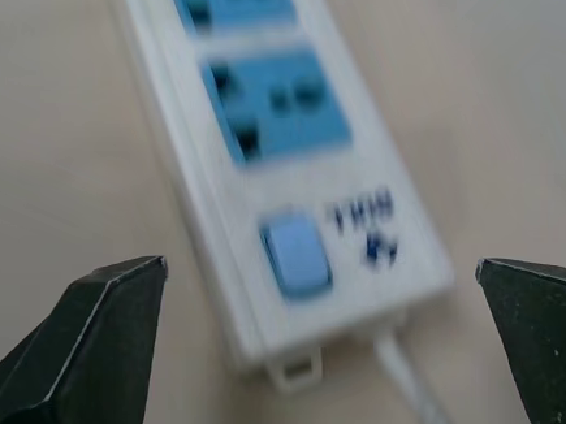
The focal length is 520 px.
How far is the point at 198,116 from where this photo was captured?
15.4 cm

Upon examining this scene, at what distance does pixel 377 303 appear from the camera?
0.14 metres

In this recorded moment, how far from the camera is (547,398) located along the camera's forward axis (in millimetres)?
81

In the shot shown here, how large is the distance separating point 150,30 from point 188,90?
0.084 feet

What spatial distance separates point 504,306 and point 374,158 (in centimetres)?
7.5

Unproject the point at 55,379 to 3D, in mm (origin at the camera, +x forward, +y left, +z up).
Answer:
(61, 27, -20)

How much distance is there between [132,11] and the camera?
0.544 feet

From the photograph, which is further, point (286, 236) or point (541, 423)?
point (286, 236)

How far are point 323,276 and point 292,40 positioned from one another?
0.08m

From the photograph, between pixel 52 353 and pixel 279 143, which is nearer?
pixel 52 353

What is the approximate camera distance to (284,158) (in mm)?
152

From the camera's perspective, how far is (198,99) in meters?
0.16

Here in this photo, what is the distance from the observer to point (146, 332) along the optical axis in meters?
0.09

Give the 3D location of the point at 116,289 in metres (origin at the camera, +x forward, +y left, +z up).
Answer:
(0.077, 0.025, -0.012)

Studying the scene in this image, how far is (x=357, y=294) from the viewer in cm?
14.1

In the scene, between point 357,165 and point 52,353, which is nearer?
point 52,353

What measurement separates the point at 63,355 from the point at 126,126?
0.12m

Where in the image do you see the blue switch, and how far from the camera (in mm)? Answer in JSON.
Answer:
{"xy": [296, 255], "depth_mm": 138}
